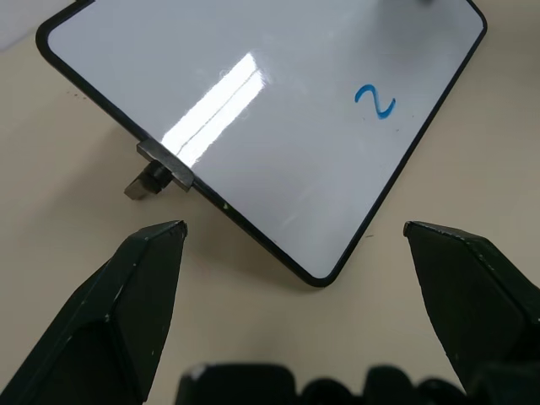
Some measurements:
The distance from the camera to the point at <451, 13> is 10.8 inches.
The distance between the lens and the point at <239, 26> is 7.9 inches.
Between the point at <283, 248> and the point at <406, 113>, the one more in the foreground is the point at <283, 248>.
Depth-wise, of the point at <486, 308> and the point at <110, 45>, the nearer is the point at <486, 308>.
The camera is separated from the point at <271, 306> by 8.0 inches.
